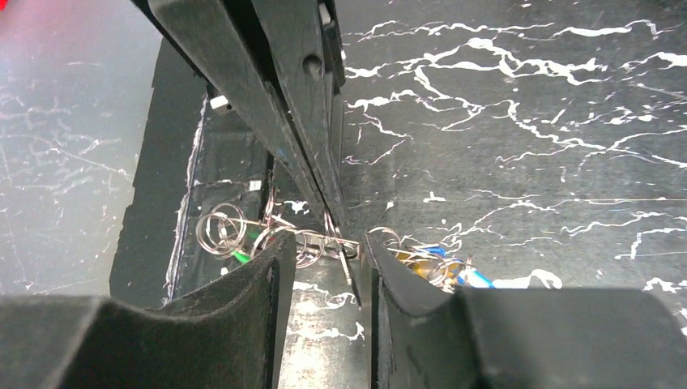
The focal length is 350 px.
deeper of the spot at [261, 134] and the spot at [350, 189]: spot at [350, 189]
the spot at [269, 191] distance from lens (inches): 12
the spot at [514, 107] → the spot at [112, 138] length (inches): 14
farther target (the spot at [302, 65], the spot at [116, 61]): spot at [116, 61]
